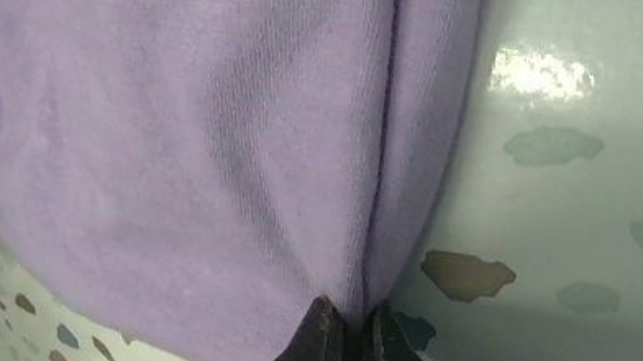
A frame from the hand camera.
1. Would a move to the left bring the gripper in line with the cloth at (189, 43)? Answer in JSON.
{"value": true}
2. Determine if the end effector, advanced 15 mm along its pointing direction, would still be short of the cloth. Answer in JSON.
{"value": true}
